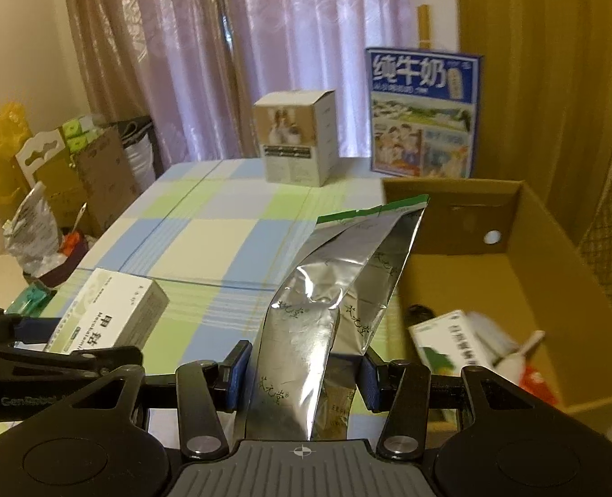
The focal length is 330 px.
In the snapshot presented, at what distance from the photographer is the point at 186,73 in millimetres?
1453

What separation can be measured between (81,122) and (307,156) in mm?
1246

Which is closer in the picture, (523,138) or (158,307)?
(158,307)

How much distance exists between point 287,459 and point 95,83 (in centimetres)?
219.4

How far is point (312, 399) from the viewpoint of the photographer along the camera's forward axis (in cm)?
9.1

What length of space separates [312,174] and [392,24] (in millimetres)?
1060

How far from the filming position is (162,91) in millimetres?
1527

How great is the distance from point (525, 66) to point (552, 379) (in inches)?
26.38

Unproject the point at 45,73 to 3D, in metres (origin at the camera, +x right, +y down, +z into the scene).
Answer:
(-1.497, -1.048, 1.320)

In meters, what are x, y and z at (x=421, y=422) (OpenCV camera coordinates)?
(0.025, 0.037, 0.062)

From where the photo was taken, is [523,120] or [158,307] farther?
[523,120]

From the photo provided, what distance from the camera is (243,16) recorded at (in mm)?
1266

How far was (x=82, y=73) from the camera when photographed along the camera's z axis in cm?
148.8

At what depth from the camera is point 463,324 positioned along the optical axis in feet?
0.958

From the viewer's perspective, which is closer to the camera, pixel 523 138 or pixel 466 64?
pixel 466 64

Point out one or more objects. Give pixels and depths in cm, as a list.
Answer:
- open cardboard box (527, 225): 39.2 cm
- white-green packet (446, 347): 27.8 cm

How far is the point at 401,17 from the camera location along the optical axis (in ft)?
3.932

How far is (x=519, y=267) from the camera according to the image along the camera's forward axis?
1.390 feet
